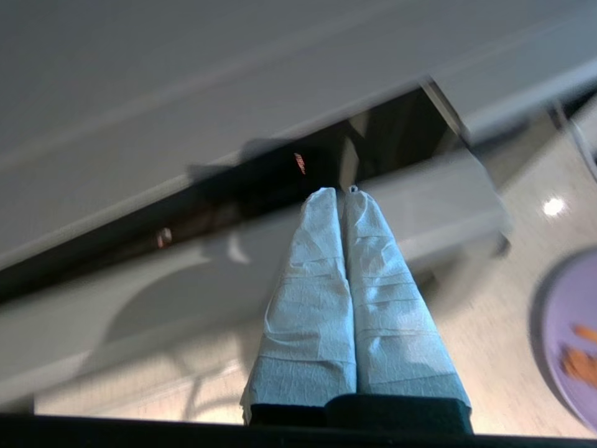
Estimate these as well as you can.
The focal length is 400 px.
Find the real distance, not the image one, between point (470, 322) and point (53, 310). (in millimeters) 385 mm
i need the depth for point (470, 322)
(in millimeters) 412 mm
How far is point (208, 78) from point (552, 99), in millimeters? 144 mm
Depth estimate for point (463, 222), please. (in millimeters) 143 mm
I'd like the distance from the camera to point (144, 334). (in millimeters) 141 mm
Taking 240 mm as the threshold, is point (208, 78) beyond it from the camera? No
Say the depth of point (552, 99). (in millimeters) 164 mm
